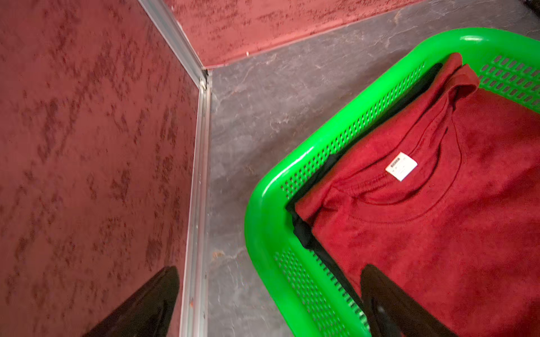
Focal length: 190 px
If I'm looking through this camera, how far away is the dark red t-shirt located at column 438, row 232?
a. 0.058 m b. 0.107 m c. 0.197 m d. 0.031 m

c

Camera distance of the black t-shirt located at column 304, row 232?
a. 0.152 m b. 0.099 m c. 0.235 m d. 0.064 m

c

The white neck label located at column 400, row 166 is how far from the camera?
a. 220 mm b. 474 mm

a

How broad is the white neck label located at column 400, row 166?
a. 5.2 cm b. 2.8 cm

b

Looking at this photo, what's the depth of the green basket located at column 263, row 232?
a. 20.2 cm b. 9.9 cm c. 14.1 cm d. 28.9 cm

a

